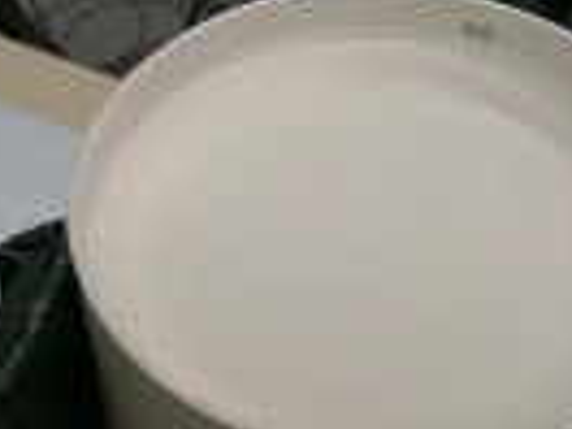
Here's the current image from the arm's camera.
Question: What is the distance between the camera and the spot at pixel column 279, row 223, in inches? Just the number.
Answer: 4

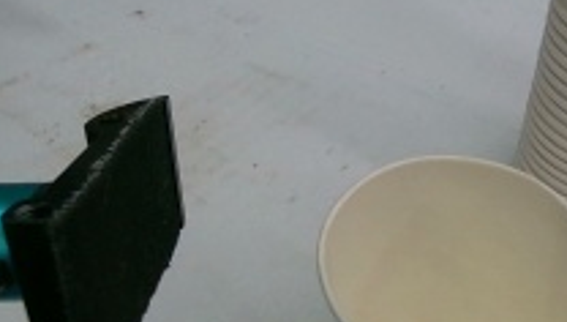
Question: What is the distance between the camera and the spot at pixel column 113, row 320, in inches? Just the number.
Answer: 3

